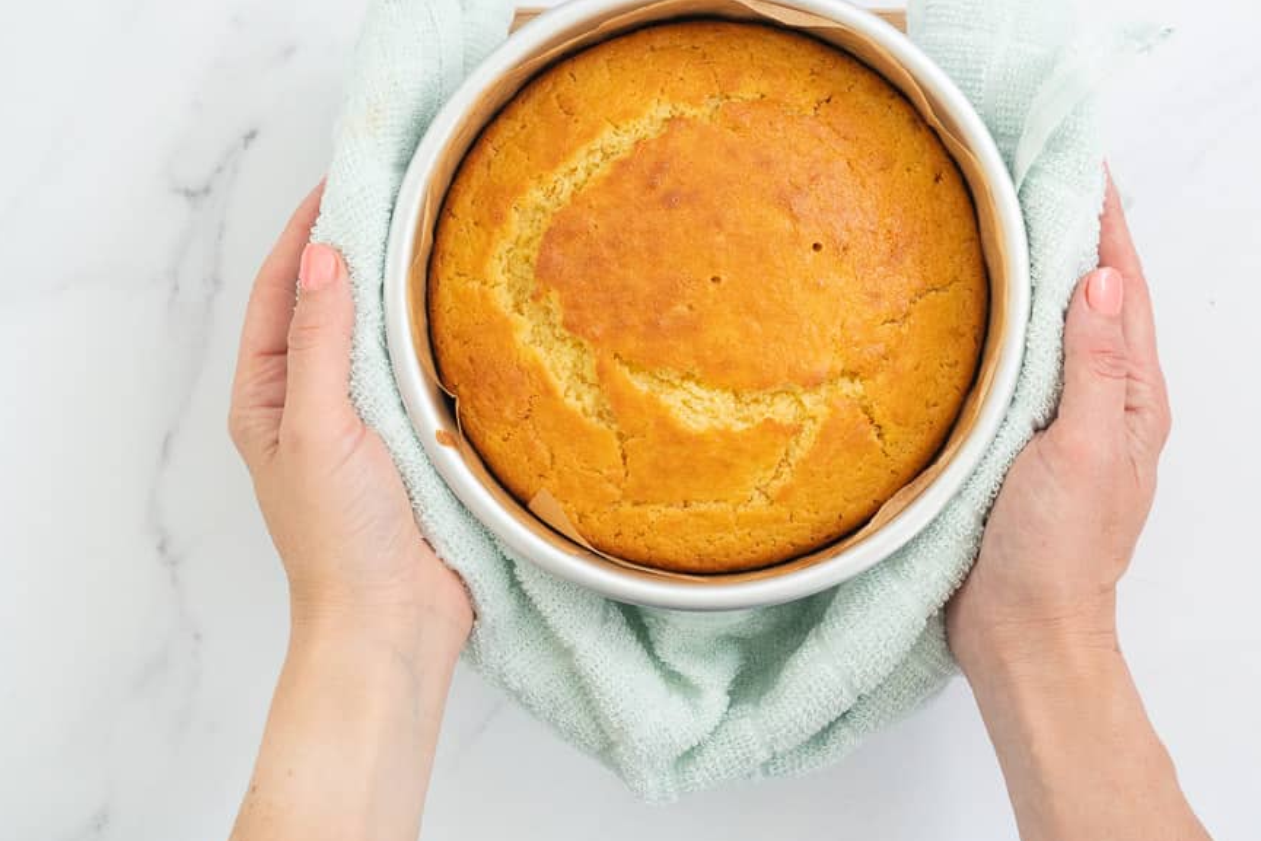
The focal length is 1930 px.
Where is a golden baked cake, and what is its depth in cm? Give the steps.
Position in the image: (707, 293)
Edge pixels: (430, 273), (986, 315)
Size in the image = √((986 − 430)² + (315 − 273)²) = 558 px
Real size ≈ 18.4 cm
Distance = focal length × real size / size in the image = 1930 × 18.4 / 558 = 63.6 cm
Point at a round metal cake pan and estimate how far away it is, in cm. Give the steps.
Position in the image: (610, 22)
Edge pixels: (426, 448), (967, 107)
Size in the image = √((967 − 426)² + (448 − 107)²) = 640 px
Real size ≈ 21.4 cm
Distance = focal length × real size / size in the image = 1930 × 21.4 / 640 = 64.5 cm
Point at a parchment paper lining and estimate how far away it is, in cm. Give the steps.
Position in the image: (741, 10)
Edge pixels: (422, 247), (1024, 279)
Size in the image = √((1024 − 422)² + (279 − 247)²) = 603 px
Real size ≈ 20.4 cm
Distance = focal length × real size / size in the image = 1930 × 20.4 / 603 = 65.3 cm
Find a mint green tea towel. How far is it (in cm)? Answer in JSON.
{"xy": [776, 652], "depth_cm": 71.5}
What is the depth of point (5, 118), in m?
0.79
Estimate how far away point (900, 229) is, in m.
0.64
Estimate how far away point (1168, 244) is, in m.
0.78
